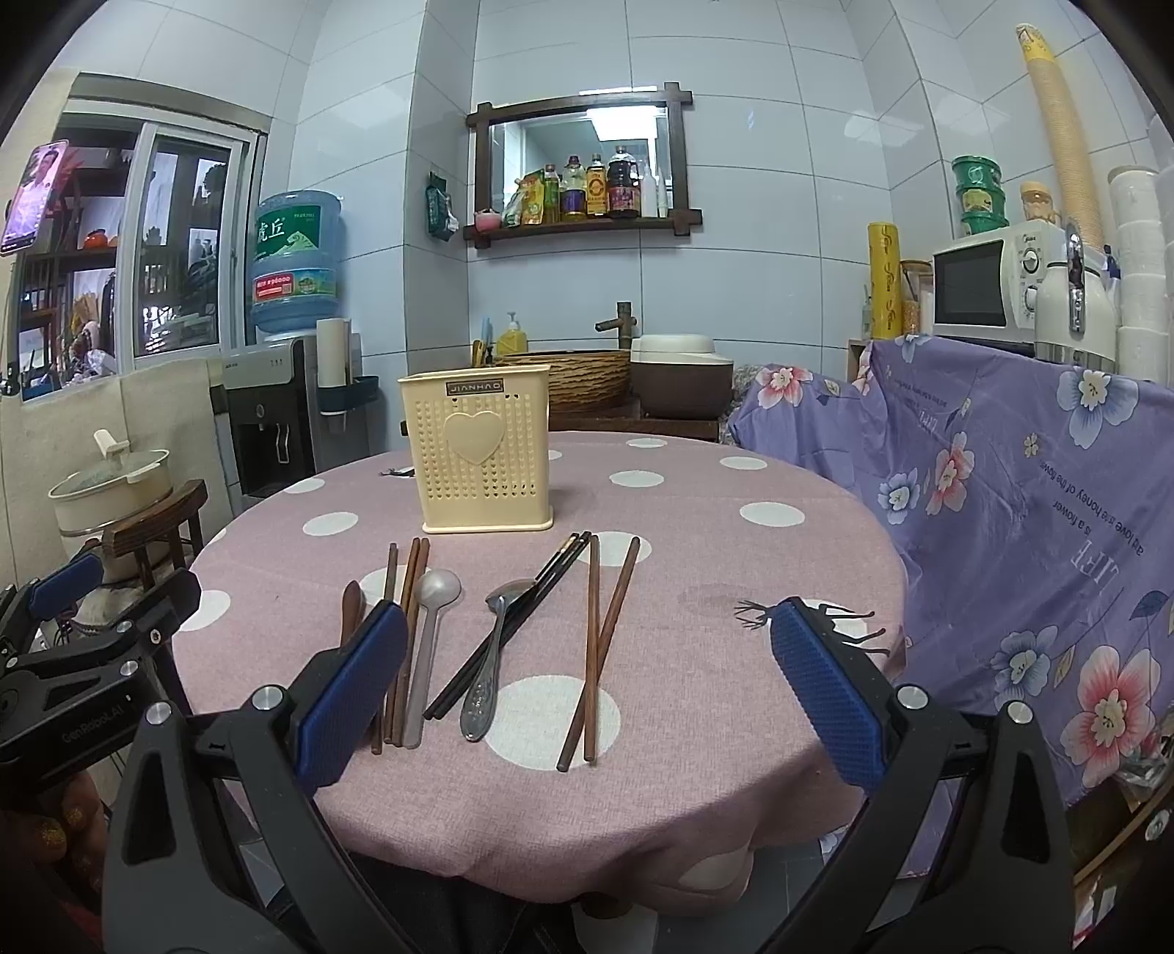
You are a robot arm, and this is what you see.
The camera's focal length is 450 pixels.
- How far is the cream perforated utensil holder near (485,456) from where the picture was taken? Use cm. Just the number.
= 41.2
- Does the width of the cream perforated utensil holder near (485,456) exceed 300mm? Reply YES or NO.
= NO
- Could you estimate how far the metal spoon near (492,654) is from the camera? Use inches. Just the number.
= 9.8
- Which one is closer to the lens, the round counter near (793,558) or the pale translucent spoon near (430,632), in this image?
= pale translucent spoon
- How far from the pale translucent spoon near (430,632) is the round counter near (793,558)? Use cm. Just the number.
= 29.5
